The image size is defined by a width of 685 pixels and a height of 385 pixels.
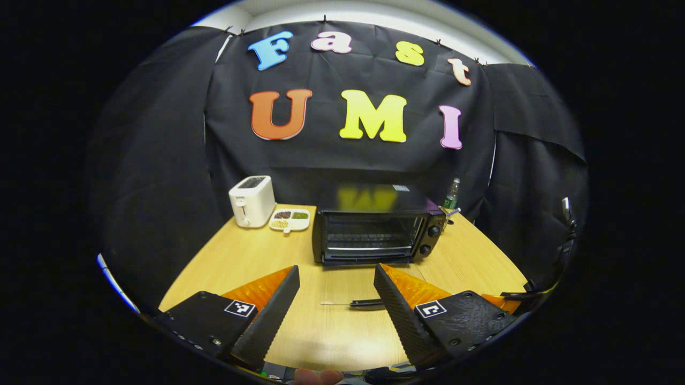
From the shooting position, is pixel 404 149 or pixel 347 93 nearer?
pixel 347 93

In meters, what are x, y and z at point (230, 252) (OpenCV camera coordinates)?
(-0.336, 0.194, 0.412)

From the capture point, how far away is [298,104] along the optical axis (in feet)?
2.219

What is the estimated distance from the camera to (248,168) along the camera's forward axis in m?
0.740

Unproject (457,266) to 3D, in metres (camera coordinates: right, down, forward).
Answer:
(0.353, 0.243, 0.392)

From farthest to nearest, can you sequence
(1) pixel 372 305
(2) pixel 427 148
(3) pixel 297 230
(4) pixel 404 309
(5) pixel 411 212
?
(2) pixel 427 148
(3) pixel 297 230
(5) pixel 411 212
(1) pixel 372 305
(4) pixel 404 309

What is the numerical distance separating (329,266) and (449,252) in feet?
1.288

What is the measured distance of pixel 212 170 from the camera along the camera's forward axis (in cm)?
68.7

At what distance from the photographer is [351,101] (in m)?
0.694

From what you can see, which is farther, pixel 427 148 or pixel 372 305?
pixel 427 148

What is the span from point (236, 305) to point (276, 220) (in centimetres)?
57.1

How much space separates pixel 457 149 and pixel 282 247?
0.996 metres

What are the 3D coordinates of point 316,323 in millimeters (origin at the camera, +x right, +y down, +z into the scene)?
(-51, 293, 252)

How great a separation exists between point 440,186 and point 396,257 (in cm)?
62.3

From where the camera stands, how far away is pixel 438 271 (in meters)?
0.385

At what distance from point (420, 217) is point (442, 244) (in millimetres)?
252

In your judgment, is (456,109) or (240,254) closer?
(240,254)

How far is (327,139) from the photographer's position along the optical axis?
0.747 metres

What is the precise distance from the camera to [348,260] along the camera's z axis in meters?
0.422

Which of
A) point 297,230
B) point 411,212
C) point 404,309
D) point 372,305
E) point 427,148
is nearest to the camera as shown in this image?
point 404,309

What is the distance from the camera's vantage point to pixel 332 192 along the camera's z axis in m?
0.463

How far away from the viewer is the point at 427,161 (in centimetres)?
78.9

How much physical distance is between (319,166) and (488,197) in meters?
1.076
